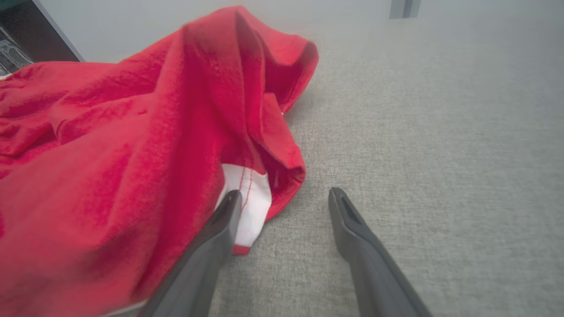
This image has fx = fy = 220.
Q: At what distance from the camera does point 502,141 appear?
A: Around 120 mm.
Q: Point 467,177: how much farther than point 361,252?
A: Around 37 mm.
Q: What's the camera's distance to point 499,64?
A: Around 166 mm.
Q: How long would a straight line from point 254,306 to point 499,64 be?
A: Around 249 mm.
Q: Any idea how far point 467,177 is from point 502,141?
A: Around 39 mm.
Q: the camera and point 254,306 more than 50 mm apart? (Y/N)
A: Y.
